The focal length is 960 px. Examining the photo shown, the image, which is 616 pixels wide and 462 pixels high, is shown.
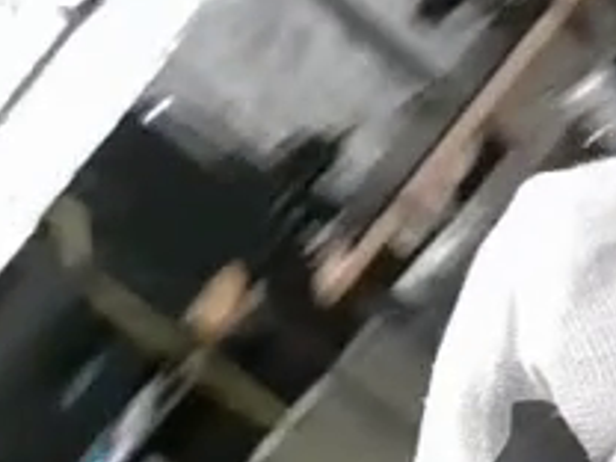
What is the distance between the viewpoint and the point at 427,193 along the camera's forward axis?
2.891 metres

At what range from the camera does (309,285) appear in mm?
3258

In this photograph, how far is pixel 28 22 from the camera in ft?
11.123

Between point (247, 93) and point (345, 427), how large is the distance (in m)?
1.239

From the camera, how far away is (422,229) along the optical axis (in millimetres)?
2912

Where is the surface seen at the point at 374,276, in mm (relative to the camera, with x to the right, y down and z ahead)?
(214, 143, 2981)

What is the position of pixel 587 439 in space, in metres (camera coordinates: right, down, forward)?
(0.027, 0.021, 0.091)

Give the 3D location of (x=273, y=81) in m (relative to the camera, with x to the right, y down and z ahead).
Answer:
(-0.104, -0.532, 3.562)

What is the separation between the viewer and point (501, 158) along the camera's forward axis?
9.643 ft

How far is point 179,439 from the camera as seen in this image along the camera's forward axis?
125.84 inches

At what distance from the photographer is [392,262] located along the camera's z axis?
297.4 cm

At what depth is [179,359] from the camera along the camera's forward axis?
3111 mm

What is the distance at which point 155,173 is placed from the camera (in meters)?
3.223

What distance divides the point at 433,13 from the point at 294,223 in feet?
3.072

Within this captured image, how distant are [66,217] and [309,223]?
0.754 meters
